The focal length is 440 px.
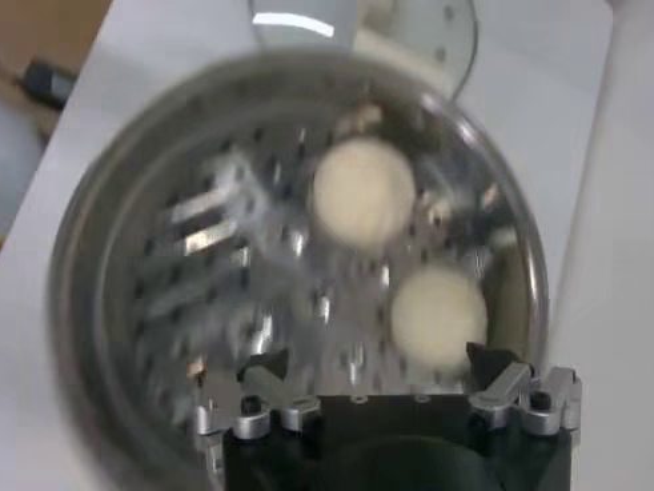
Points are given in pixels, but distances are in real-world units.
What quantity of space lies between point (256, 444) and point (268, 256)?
18.9 cm

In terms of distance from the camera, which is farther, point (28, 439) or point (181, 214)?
point (28, 439)

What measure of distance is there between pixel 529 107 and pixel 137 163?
499 millimetres

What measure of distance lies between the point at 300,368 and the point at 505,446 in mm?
198

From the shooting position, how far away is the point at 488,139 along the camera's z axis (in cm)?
29.6

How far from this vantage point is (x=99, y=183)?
0.237 meters

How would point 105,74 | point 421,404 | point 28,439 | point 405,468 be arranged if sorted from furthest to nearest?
point 105,74 > point 28,439 > point 421,404 > point 405,468

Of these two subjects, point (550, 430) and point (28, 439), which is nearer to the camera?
point (550, 430)

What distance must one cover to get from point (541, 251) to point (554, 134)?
34.6 centimetres

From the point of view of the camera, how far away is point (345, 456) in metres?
0.129

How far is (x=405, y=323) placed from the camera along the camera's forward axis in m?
0.323

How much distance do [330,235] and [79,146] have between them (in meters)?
0.281

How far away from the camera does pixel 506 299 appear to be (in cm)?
31.9

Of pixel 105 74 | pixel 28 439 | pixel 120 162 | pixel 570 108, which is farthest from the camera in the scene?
pixel 570 108

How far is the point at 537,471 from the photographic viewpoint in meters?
0.126

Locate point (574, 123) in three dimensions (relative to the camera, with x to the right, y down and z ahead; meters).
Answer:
(0.341, -0.168, 0.580)

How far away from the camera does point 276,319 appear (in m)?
0.317

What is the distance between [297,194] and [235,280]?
0.078m

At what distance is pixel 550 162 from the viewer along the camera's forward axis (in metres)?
0.565

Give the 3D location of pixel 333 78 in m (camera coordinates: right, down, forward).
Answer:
(0.005, -0.104, 0.276)

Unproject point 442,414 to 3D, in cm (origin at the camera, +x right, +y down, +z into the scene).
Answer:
(4.1, 5.9, 15.0)

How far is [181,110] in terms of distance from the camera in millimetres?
256
